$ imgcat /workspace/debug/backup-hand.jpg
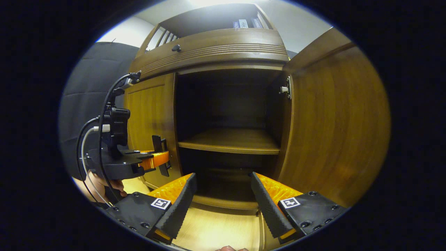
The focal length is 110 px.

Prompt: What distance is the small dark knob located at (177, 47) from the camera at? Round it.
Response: Roughly 21 cm from the viewpoint.

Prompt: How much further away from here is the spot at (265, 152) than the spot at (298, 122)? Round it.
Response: by 8 cm

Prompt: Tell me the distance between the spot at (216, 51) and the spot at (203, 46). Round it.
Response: Close to 4 cm.

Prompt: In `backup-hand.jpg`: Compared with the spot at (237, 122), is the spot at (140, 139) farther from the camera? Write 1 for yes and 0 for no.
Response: 0

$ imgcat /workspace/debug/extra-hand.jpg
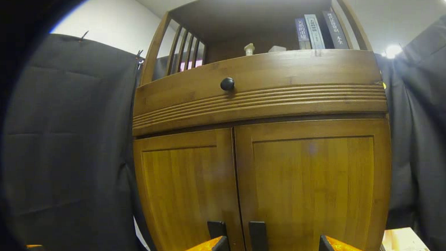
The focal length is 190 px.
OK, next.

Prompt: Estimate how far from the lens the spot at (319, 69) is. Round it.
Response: About 28 cm.

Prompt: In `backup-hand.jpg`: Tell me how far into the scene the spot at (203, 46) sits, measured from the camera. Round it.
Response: It's roughly 21 cm from the lens.

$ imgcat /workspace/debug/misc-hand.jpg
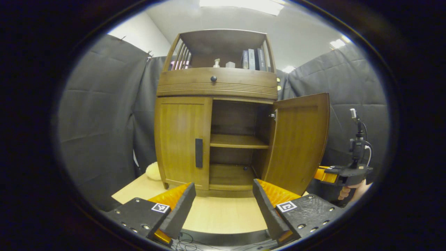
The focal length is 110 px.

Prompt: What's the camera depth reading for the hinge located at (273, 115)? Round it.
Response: I'd estimate 46 cm.

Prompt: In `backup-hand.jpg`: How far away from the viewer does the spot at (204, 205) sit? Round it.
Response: About 42 cm.

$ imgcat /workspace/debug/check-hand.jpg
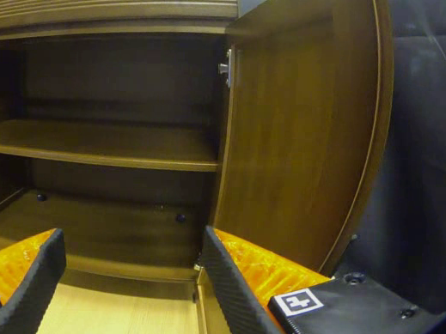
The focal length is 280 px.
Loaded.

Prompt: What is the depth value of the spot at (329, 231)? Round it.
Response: Close to 15 cm.

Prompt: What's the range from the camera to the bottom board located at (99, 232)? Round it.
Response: The depth is 62 cm.

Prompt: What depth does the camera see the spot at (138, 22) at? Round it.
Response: 31 cm or so.

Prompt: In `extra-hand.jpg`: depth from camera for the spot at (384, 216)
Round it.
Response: Depth: 18 cm.

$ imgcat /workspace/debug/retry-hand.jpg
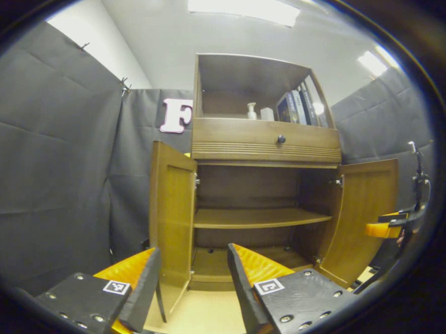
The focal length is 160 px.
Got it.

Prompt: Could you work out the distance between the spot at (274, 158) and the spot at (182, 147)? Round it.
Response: Looks like 80 cm.

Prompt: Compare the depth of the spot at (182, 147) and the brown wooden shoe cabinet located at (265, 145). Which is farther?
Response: Looks like the spot at (182, 147).

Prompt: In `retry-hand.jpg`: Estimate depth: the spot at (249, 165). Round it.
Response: I'd estimate 53 cm.

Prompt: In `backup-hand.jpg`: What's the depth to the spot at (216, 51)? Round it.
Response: 21 cm.

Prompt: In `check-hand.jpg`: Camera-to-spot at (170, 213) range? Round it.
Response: It's about 77 cm away.

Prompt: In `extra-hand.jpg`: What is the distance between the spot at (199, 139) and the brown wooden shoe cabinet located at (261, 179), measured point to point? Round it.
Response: About 15 cm.

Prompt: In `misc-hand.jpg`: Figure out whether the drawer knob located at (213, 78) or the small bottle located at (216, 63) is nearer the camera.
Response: It's the drawer knob.

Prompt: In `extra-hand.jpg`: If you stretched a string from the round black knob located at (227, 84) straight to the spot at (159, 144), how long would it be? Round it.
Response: roughly 20 cm

